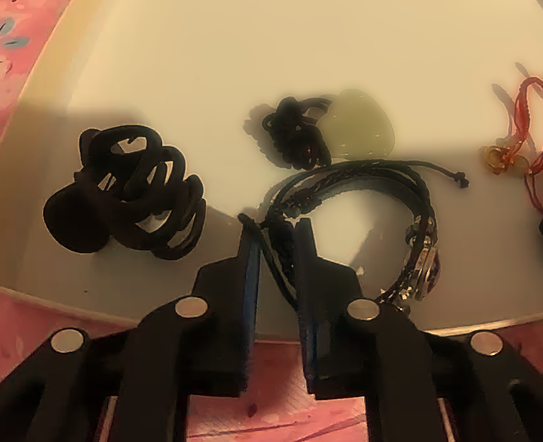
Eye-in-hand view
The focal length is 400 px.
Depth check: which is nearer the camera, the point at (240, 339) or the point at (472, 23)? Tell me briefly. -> That would be the point at (240, 339).
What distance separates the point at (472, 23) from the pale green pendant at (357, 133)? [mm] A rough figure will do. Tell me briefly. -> My estimate is 132 millimeters.
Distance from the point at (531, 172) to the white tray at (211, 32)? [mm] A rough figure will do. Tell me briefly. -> Approximately 178 millimeters.
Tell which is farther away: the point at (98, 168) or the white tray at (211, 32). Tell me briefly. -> The white tray at (211, 32) is further away.
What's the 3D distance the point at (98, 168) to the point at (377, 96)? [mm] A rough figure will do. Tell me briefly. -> 129 millimeters
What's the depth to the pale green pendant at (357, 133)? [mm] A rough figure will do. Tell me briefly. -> Estimated at 157 millimeters.
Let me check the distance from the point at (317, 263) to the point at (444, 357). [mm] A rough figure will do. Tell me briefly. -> Roughly 41 millimeters.
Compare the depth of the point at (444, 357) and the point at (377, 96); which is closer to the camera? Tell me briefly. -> The point at (444, 357) is nearer the lens.
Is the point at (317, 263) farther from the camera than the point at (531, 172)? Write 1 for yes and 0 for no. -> 0
